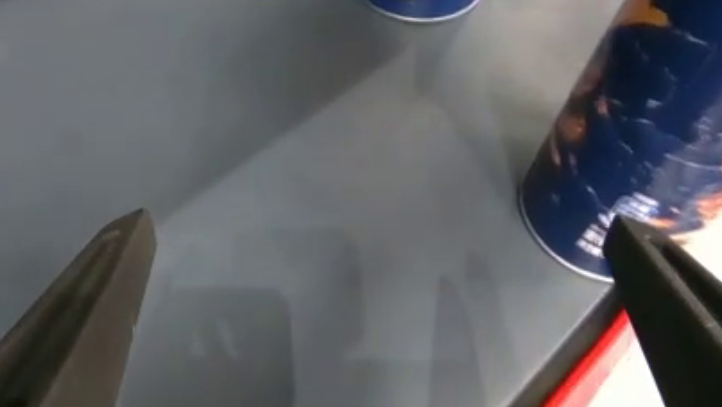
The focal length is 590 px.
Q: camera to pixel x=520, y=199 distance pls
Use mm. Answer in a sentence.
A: Along the camera's viewing axis, pixel x=520, y=199 is 234 millimetres out.
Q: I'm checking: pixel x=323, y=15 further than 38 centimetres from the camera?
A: nope
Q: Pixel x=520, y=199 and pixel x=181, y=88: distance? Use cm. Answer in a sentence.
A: Measured point to point, pixel x=520, y=199 and pixel x=181, y=88 are 15 centimetres apart.
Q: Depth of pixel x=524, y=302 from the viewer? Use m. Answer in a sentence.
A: Relative to the camera, pixel x=524, y=302 sits at a depth of 0.21 metres.
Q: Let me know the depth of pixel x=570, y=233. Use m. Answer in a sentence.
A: The camera sees pixel x=570, y=233 at a depth of 0.21 metres.
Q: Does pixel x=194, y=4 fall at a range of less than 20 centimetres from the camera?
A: nope
